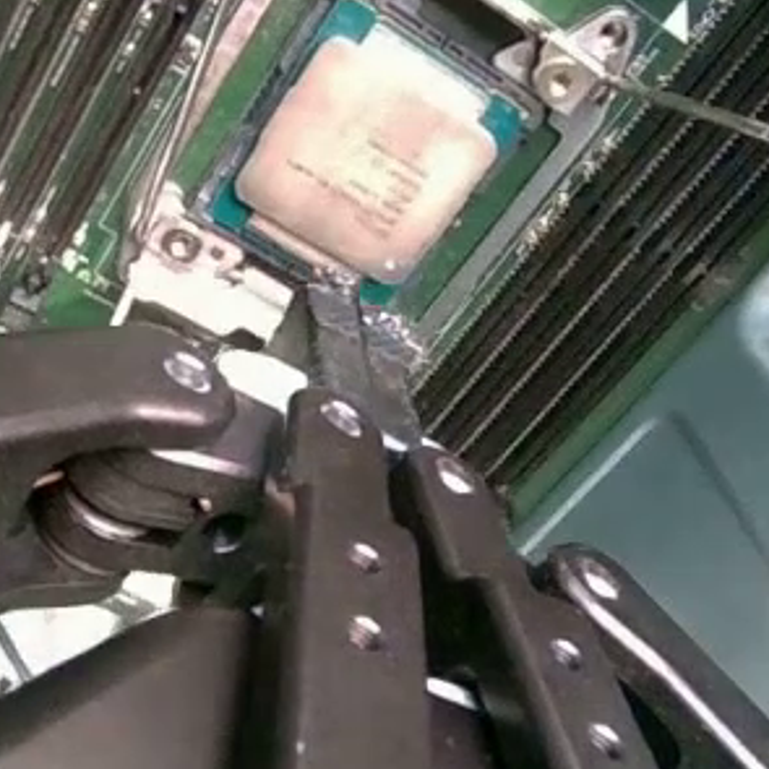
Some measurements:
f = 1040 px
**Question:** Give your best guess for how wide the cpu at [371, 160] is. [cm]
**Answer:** about 4.3 cm

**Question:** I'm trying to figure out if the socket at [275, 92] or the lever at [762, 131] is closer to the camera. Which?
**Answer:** the lever

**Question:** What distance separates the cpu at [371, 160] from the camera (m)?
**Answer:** about 0.210 m

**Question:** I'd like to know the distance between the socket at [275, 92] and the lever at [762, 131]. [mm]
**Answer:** about 91 mm

